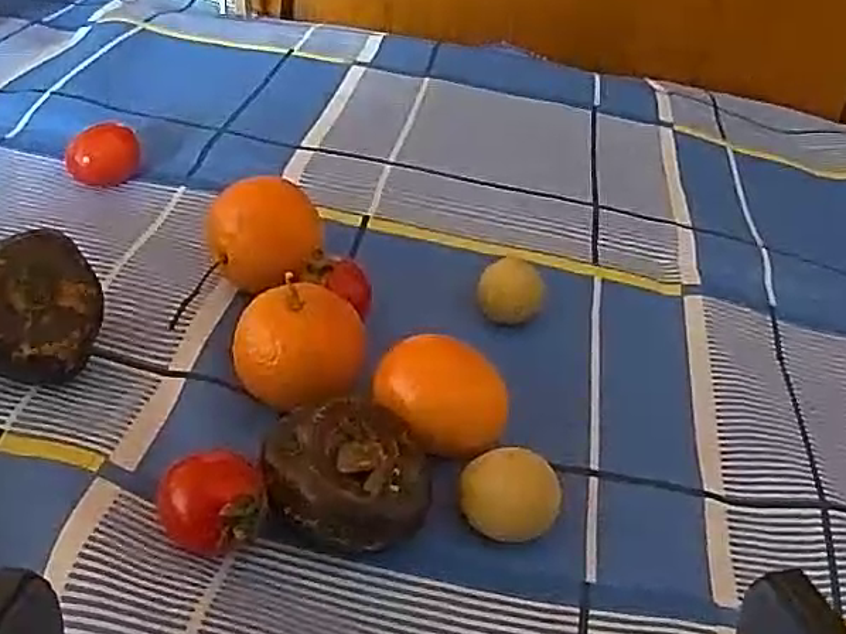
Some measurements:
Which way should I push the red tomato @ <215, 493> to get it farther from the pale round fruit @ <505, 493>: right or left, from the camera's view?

Left

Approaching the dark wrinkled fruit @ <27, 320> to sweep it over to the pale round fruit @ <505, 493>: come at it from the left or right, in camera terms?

Left

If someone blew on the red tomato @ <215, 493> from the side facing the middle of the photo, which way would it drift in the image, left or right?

Left

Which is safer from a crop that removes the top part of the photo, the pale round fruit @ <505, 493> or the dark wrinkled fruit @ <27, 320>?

The pale round fruit

